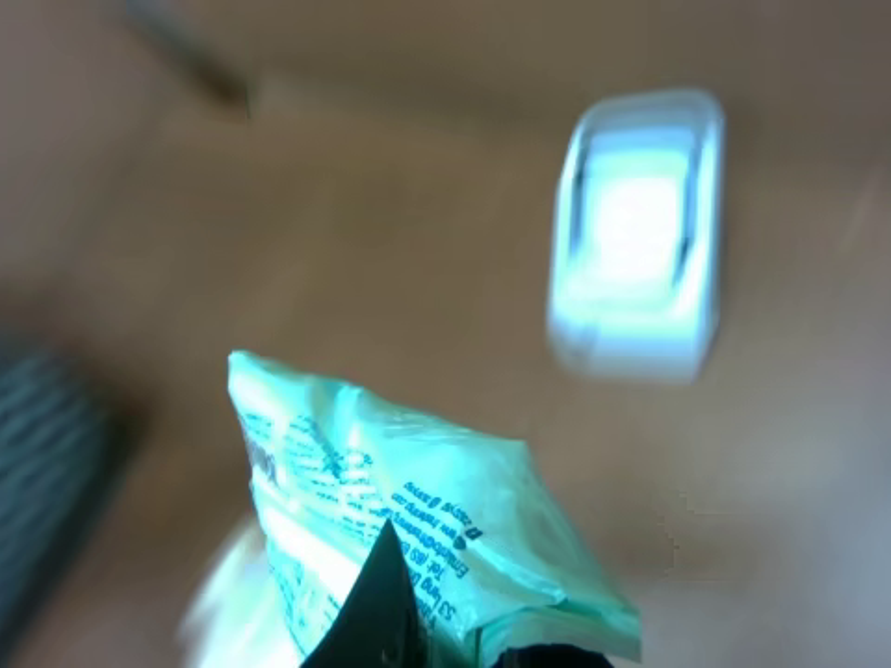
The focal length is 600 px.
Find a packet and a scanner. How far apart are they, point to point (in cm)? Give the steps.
Packet: pixel (390, 492), depth ≈ 9.8 cm
Scanner: pixel (635, 234), depth ≈ 34.7 cm
Difference in the image plane ≈ 13.3 cm
Depth difference = 34.7 − 9.8 = 24.9 cm
Straight-line distance = √(difference in the image plane² + depth difference²) = √(13.3² + 24.9²) = 28.2 cm
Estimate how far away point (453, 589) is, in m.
0.076
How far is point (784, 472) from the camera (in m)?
0.338
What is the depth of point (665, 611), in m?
0.334
